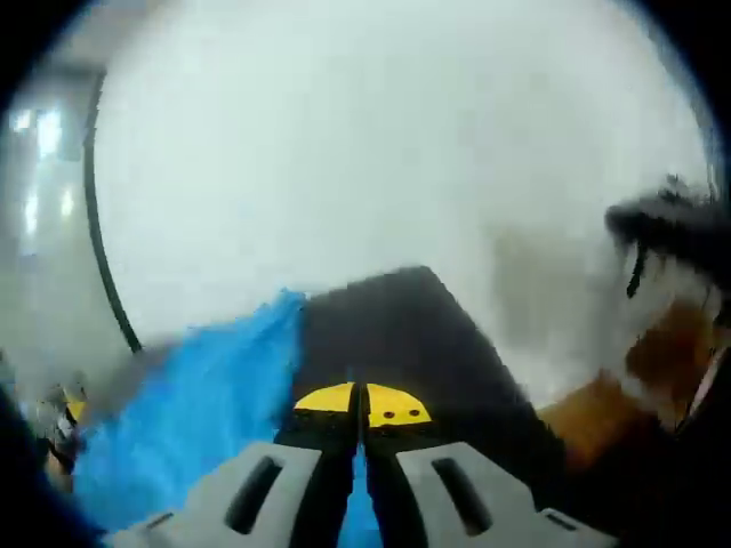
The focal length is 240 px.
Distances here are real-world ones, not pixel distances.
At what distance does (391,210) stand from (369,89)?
308mm

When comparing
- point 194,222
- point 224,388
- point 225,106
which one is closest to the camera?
point 224,388

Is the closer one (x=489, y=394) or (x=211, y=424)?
(x=489, y=394)

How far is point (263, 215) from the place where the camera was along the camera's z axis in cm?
55.2

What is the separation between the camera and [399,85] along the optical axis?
17.41 inches

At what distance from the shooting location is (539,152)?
46.1 centimetres

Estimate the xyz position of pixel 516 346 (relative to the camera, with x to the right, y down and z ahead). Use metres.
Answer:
(0.487, 0.234, 0.630)

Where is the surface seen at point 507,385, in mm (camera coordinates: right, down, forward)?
(121, 94, 160)

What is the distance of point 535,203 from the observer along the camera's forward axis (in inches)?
19.95

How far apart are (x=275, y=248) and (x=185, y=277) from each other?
0.353 meters

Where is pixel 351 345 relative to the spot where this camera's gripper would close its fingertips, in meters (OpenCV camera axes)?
(-0.028, 0.045, 0.195)

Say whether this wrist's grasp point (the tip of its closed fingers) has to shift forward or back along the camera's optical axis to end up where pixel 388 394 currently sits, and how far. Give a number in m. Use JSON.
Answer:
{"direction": "back", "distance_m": 0.031}

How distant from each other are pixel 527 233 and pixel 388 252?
383 mm

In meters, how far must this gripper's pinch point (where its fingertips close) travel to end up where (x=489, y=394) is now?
0.107

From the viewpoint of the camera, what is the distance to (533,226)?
525 mm

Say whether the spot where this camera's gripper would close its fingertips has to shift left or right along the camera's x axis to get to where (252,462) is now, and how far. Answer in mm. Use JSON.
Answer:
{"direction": "left", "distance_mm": 42}

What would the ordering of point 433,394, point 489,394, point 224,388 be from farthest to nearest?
point 224,388 → point 433,394 → point 489,394

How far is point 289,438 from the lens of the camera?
6.2cm

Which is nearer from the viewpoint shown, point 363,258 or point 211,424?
point 211,424

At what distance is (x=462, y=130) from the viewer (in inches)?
18.47

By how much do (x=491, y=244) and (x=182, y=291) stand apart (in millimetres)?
931

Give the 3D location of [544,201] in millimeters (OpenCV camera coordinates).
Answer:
(492, -195, 502)

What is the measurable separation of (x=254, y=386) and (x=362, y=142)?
0.522 meters

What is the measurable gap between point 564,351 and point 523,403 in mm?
822

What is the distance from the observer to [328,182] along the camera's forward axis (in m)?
0.525

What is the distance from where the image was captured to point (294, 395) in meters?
0.247
